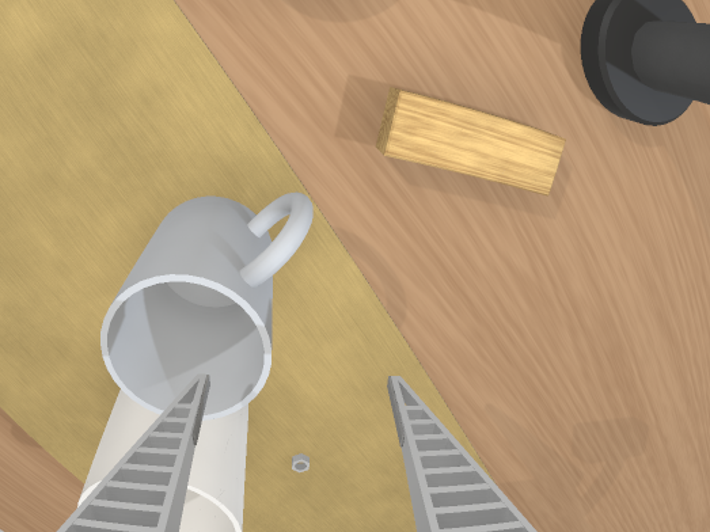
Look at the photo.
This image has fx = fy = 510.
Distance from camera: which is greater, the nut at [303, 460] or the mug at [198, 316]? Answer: the nut
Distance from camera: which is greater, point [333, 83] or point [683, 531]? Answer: point [683, 531]
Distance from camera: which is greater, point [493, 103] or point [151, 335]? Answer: point [493, 103]
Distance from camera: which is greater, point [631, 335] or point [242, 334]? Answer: point [631, 335]
